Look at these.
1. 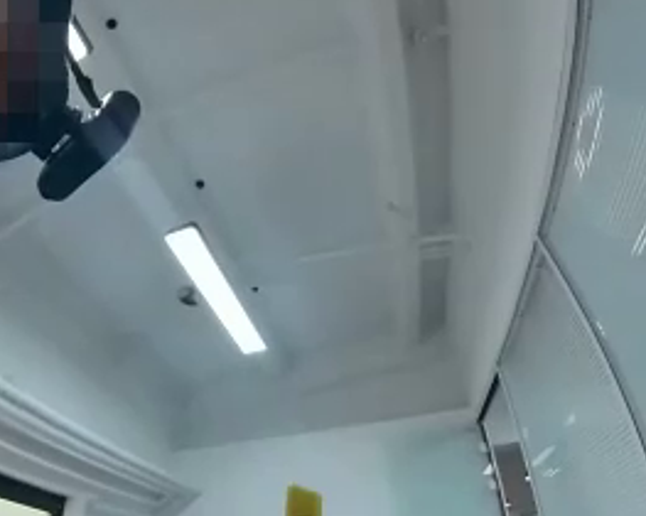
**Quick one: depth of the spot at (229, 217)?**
2.76 metres.

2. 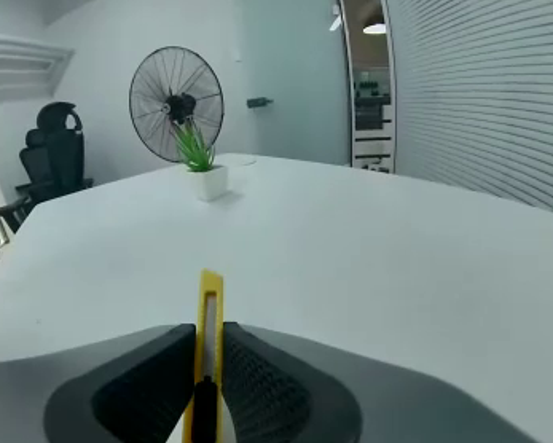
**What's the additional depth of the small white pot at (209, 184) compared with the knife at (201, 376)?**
0.25 metres.

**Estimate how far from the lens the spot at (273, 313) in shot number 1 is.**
3.48 metres.

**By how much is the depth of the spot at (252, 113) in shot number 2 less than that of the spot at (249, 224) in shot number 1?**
0.77 metres.

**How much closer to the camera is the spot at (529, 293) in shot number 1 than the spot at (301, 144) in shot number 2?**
0.36 metres.

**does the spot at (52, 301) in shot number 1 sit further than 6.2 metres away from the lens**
No.

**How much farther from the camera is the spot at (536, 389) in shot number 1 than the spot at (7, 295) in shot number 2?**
1.63 metres.

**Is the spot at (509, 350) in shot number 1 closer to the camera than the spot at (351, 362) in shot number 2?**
No.

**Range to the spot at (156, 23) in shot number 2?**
1.66 metres.

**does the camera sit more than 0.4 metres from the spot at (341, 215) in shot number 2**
No.

